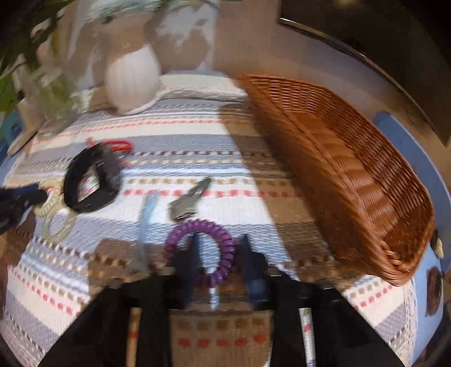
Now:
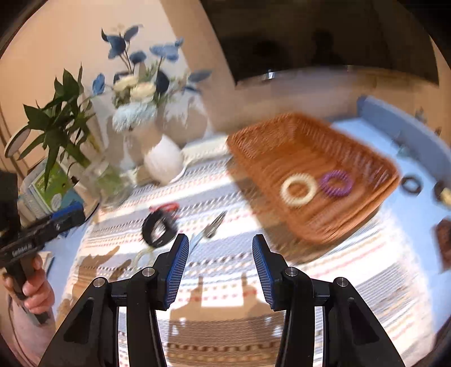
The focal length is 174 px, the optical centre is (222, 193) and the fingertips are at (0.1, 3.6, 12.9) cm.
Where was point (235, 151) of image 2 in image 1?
[253, 92]
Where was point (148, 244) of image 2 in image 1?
[66, 205]
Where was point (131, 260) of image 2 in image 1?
[37, 223]
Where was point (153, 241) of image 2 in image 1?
[79, 200]
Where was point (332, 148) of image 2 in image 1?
[366, 145]
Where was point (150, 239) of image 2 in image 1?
[75, 194]
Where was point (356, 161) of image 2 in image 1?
[390, 173]
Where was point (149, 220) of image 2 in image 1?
[81, 160]
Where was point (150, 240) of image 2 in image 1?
[75, 197]
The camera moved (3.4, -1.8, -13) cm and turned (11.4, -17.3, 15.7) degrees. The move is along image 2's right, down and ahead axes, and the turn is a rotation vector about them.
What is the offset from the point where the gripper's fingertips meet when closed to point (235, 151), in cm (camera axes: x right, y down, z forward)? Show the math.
Same point in image 1: (253, 92)
Lens distortion: large, but it mostly cancels out here
Without the rotation = (253, 92) rotated by (-11.4, 17.3, -15.7) degrees = (281, 117)
Shift in x = 281 - 235 = 46 px
Pixels from centre = 281 - 222 = 59 px
Depth = (focal length · move right - pixels from centre · move ahead) / shift = (174 · 3.4 - 59 · (-13)) / 46 = (591.6 - (-767)) / 46 = 1358.6 / 46 = 29.5 cm
Right of the camera ≈ 2.3 cm
Down from the camera ≈ -7.3 cm
Offset = (right, down, depth) - fingertips = (2.3, -7.3, 29.5) - (0.1, 3.6, 12.9) = (2.2, -10.9, 16.6) cm
Would closing now pinch that exact spot? no
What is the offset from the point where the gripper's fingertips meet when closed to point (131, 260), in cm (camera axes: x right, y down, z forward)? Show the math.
Same point in image 1: (37, 223)
Lens distortion: too large to triangulate
Estimated depth ≈ 28.1 cm
Right of the camera ≈ -17.2 cm
Down from the camera ≈ 12.6 cm
Offset = (right, down, depth) - fingertips = (-17.2, 12.6, 28.1) - (0.1, 3.6, 12.9) = (-17.3, 9.0, 15.2) cm
Would closing now pinch that exact spot? no
